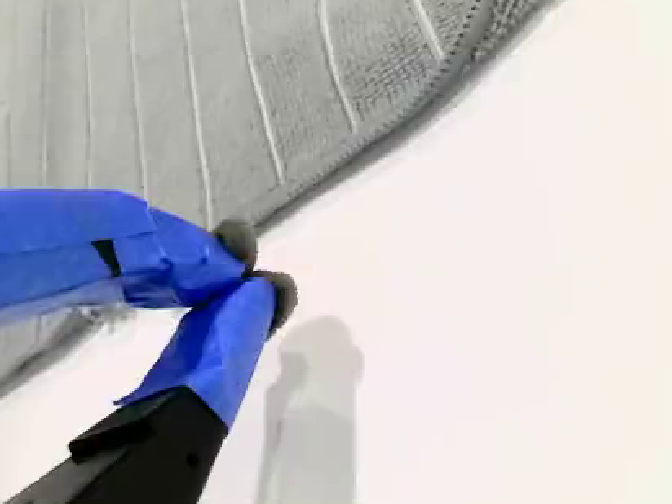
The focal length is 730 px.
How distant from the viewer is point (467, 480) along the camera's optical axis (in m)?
0.128

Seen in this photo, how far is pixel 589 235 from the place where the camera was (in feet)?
0.405

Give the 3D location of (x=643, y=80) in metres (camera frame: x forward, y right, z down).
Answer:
(0.125, 0.052, -0.029)

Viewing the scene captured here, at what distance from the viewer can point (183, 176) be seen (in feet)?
0.671

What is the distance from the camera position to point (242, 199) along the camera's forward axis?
0.185 meters

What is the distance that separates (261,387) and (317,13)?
3.67 inches

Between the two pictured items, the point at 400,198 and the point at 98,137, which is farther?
the point at 98,137

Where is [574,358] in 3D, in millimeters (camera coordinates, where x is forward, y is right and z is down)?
(121, 38, 17)

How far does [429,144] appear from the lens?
15.0 centimetres

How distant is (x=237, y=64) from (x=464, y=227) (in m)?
0.094

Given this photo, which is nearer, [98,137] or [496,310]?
[496,310]

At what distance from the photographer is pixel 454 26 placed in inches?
5.89

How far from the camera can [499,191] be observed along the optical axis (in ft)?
0.448

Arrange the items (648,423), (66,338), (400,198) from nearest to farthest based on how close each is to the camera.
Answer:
(648,423)
(400,198)
(66,338)

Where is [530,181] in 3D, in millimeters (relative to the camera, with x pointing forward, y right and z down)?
(133, 35, -13)

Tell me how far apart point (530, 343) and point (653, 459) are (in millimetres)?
25

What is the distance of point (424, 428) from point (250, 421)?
45mm

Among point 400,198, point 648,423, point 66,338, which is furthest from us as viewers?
point 66,338

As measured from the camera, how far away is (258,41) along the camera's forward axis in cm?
19.9

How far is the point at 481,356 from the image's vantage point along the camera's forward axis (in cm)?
13.1

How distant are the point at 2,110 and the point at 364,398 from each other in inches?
8.71

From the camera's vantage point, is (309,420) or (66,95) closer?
(309,420)
